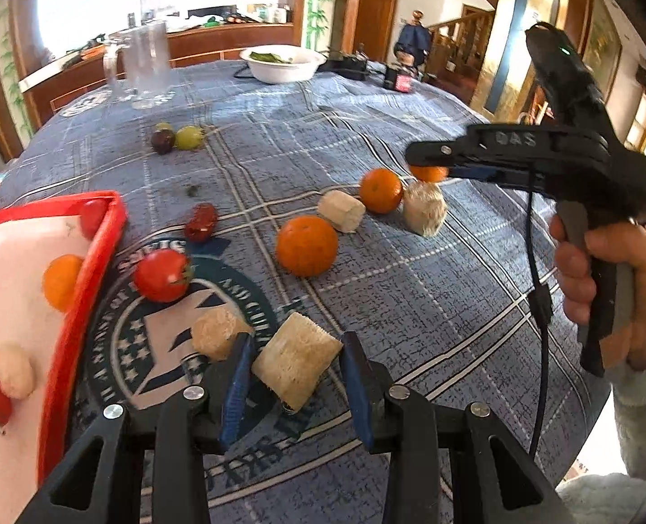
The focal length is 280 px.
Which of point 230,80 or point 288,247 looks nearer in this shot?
point 288,247

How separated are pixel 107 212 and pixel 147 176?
84 millimetres

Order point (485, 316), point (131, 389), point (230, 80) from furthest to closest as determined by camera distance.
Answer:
point (230, 80), point (485, 316), point (131, 389)

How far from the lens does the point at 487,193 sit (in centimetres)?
26.5

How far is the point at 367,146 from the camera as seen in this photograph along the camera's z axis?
284mm

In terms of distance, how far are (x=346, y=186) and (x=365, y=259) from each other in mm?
81

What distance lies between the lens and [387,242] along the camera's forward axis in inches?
7.74

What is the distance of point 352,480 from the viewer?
0.100 metres

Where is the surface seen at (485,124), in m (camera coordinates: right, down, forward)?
(0.084, -0.070, 0.111)

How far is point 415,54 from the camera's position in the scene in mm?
2352

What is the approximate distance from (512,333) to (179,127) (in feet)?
1.269

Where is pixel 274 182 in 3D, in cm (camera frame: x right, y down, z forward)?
(-3.9, -6.6, 22.3)

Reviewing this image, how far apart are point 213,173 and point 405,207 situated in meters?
0.165

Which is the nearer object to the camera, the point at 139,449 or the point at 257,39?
the point at 139,449

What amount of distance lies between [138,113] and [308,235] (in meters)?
0.385

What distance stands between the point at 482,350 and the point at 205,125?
34.9 centimetres

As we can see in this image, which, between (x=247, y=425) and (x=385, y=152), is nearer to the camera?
(x=247, y=425)

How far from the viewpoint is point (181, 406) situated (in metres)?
0.063

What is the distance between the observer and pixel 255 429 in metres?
0.110

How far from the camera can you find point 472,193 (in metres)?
0.266

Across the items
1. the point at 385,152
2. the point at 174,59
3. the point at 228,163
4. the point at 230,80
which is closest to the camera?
the point at 228,163

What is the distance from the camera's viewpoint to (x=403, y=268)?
0.602 ft

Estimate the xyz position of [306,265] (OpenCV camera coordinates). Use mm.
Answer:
(-10, 2, 160)
